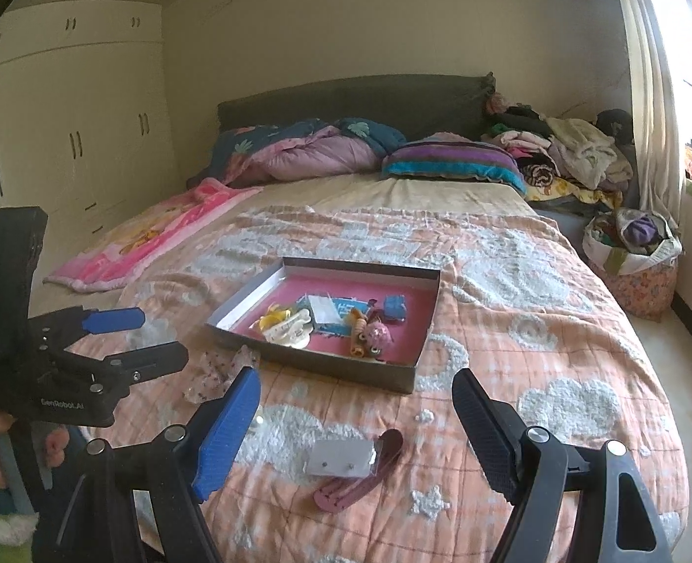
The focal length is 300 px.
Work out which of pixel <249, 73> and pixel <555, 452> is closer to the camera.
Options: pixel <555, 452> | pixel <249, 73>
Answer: pixel <555, 452>
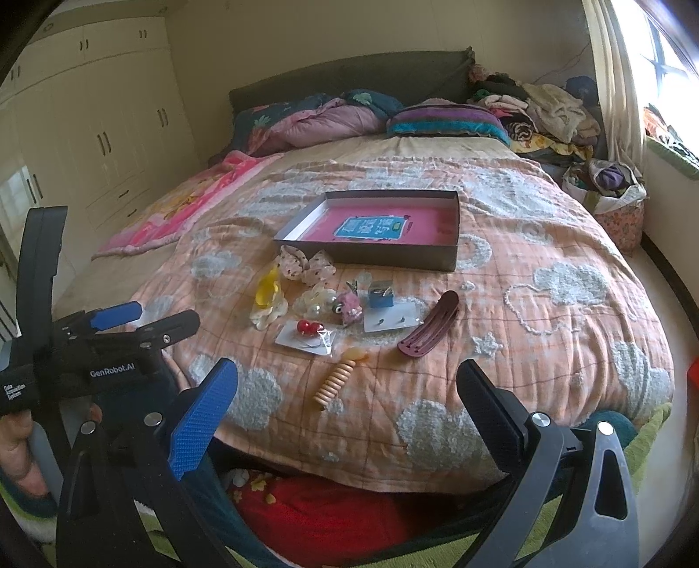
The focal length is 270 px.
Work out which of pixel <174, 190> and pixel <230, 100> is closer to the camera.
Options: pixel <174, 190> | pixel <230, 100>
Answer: pixel <174, 190>
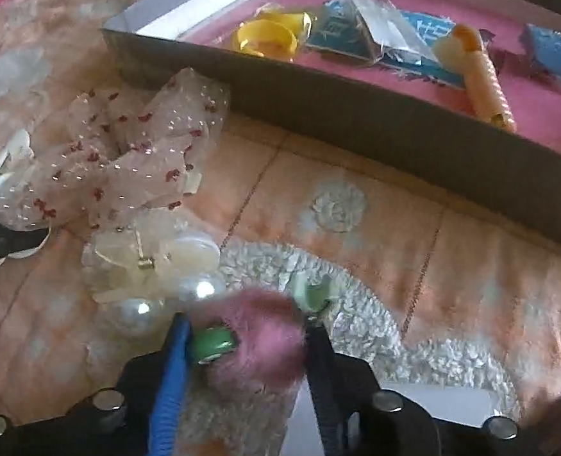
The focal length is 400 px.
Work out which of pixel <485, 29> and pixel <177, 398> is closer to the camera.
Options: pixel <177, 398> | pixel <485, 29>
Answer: pixel <177, 398>
